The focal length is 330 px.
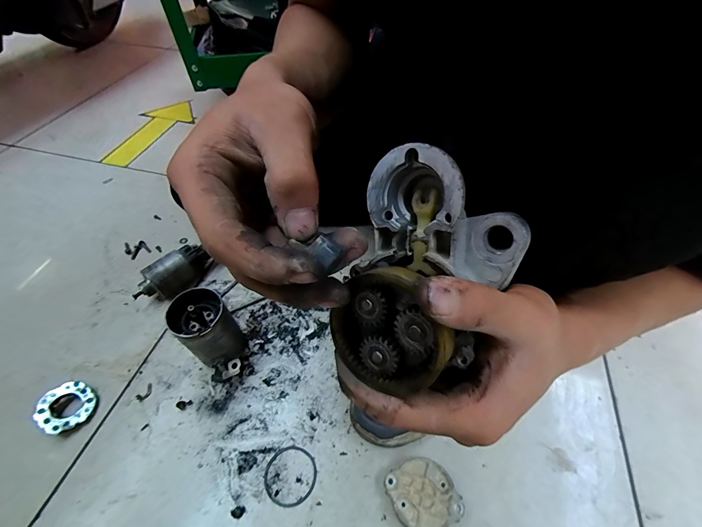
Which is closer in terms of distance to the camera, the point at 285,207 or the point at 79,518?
the point at 285,207

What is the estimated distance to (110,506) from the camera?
1.142 ft

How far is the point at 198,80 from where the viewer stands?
27.64 inches

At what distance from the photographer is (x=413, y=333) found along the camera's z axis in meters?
0.148

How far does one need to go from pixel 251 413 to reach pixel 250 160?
355 millimetres

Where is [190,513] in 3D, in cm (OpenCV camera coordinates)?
(-16.6, 26.0, 34.6)

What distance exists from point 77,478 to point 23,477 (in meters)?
0.056

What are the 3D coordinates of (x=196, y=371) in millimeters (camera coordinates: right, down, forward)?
(-204, 144, 441)

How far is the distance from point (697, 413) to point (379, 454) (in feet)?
1.356

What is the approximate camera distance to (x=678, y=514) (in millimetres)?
355

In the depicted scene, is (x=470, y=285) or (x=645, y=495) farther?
(x=645, y=495)

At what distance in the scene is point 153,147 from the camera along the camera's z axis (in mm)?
768

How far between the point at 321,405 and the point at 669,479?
1.344 ft

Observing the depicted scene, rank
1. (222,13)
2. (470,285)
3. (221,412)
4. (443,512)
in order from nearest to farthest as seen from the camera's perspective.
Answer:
1. (470,285)
2. (443,512)
3. (221,412)
4. (222,13)

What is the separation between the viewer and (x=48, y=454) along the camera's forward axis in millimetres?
377

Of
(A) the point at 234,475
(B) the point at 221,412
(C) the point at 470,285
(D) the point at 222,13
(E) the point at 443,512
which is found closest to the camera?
(C) the point at 470,285

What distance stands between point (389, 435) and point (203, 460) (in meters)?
0.214

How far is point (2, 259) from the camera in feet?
1.731

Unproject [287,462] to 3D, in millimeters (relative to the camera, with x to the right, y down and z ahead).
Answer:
(-71, 227, 378)

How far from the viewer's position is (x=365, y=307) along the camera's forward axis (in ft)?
0.520

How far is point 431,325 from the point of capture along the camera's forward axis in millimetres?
142

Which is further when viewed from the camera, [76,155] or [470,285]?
[76,155]

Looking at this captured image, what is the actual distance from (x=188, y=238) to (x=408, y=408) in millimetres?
553
